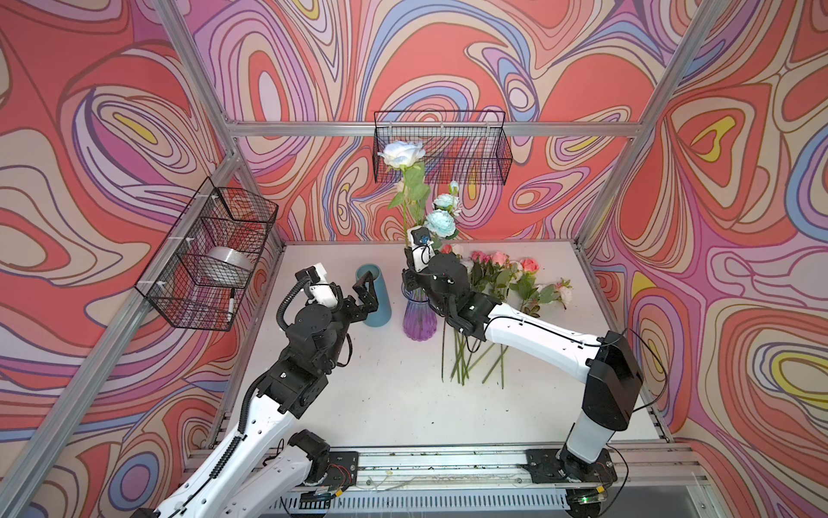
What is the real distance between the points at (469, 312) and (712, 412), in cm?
64.0
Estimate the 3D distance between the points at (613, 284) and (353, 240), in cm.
96.4
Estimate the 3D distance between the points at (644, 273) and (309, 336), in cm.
95.7
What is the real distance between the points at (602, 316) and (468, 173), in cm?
64.5
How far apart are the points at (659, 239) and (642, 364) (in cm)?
37.7
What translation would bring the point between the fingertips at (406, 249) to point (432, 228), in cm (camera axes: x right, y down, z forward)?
6.2, -5.0, -1.3
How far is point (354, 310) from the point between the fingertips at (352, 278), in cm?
10.7
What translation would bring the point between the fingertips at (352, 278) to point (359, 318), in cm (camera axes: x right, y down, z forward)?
2.9, 7.7, -7.1
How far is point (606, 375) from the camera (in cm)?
44.0
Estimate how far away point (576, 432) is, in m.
0.604
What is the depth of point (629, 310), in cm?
100.9
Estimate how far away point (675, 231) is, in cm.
82.0
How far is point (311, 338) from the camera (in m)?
0.482
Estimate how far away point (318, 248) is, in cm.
125.7
